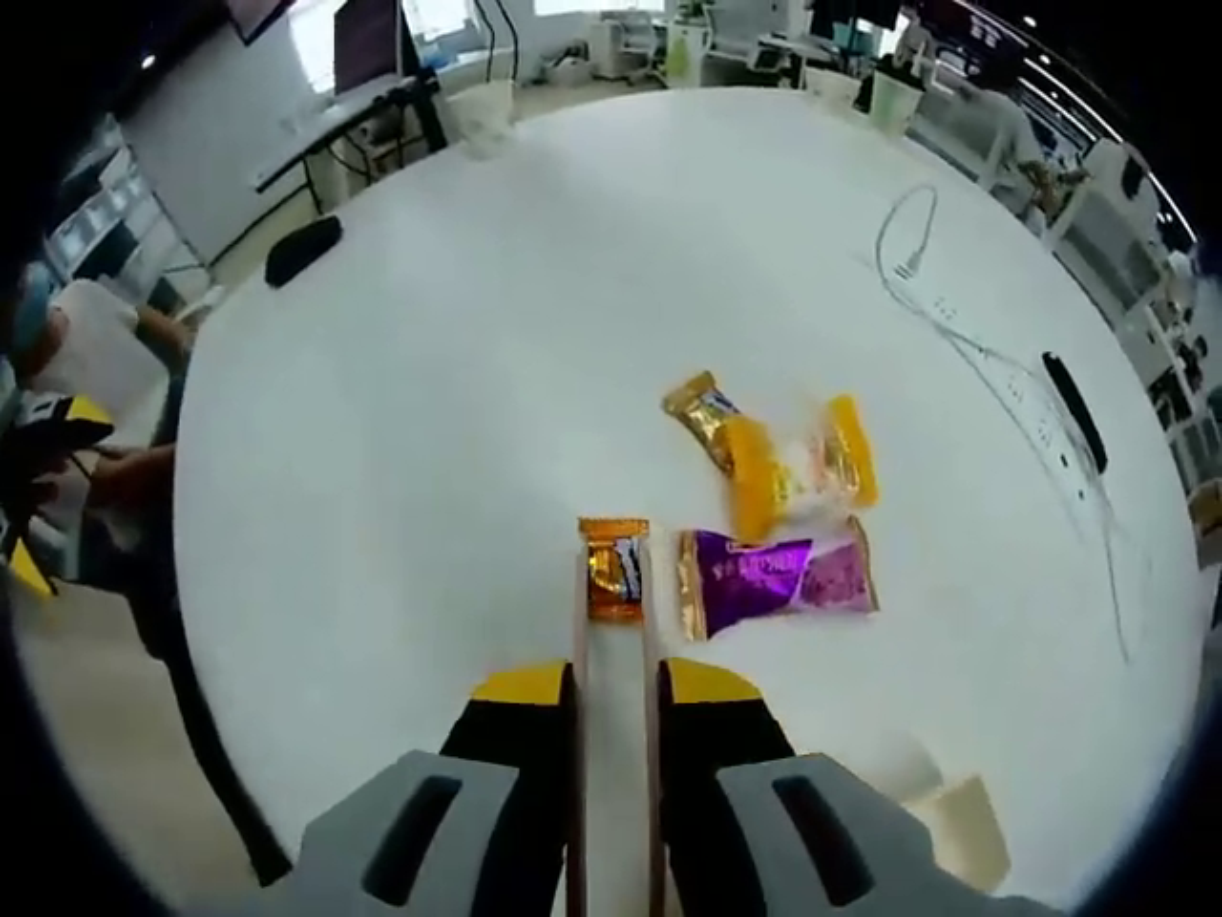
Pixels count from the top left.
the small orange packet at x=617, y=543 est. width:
2.0 cm
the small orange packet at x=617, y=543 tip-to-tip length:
3.9 cm
